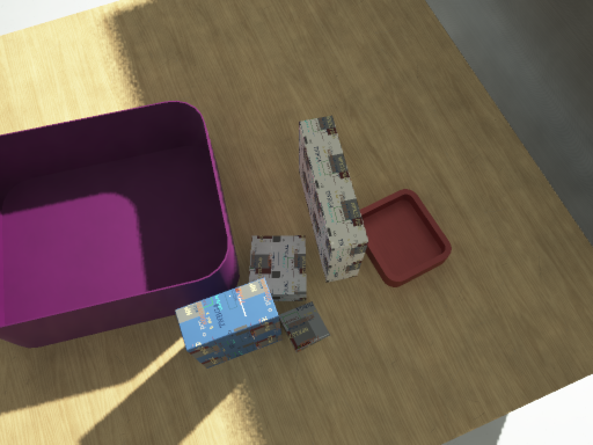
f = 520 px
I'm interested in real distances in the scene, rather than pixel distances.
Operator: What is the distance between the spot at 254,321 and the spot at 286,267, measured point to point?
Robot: Roughly 16.0 cm
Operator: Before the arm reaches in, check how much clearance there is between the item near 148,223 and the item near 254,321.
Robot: Roughly 3.0 cm
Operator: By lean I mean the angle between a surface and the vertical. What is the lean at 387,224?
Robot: Roughly 90 degrees
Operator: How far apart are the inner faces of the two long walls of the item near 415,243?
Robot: Roughly 8.7 cm
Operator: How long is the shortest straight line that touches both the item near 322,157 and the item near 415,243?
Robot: Roughly 1.1 cm
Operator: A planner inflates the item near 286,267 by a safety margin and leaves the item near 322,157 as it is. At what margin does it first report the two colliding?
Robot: Roughly 1.3 cm
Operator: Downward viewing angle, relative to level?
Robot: Roughly 67 degrees
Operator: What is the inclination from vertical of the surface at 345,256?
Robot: Roughly 0 degrees
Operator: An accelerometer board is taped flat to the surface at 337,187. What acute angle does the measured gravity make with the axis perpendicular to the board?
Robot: Roughly 0 degrees
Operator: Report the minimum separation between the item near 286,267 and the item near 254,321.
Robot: Roughly 0.9 cm
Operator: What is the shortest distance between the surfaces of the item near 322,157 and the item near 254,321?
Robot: Roughly 8.5 cm
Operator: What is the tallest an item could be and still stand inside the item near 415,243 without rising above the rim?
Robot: Roughly 1.9 cm
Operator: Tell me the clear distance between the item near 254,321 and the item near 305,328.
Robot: Roughly 0.5 cm
